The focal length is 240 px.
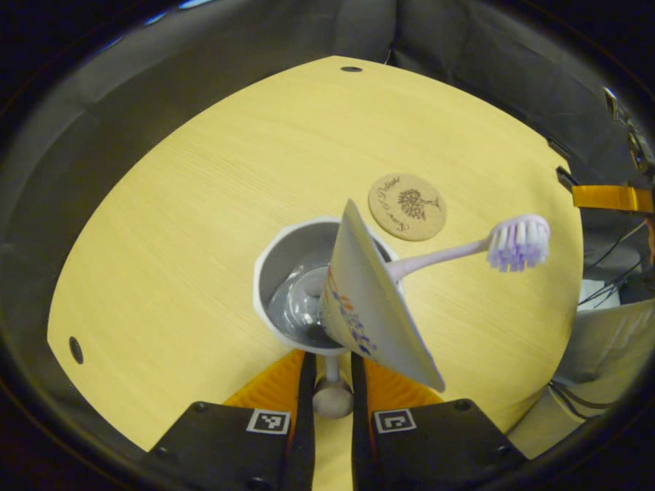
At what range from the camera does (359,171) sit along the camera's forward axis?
315 millimetres

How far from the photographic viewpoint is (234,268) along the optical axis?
258 millimetres

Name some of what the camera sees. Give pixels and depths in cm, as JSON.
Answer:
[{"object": "cork coaster", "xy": [408, 207], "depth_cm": 28.8}, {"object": "tabletop", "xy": [188, 205], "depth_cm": 29.6}, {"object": "white cup", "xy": [290, 278], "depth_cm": 18.4}]

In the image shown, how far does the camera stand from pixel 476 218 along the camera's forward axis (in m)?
0.286

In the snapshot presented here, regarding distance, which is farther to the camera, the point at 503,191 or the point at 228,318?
the point at 503,191

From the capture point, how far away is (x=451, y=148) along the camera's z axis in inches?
13.40

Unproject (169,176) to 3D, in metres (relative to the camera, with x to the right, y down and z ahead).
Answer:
(-0.282, -0.142, 0.324)

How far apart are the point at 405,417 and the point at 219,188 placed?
1.162ft

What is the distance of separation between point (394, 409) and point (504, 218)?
1.180ft

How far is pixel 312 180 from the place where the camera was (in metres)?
0.308

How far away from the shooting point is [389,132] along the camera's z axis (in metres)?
0.351

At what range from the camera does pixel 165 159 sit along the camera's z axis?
1.127 feet

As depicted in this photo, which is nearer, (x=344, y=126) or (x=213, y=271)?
(x=213, y=271)

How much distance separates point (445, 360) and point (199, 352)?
11.45 inches

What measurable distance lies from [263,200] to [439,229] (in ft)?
0.782

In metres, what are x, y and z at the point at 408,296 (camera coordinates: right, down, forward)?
(0.093, 0.066, 0.246)

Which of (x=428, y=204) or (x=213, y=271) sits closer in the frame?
(x=213, y=271)

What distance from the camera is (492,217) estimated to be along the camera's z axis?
287 millimetres
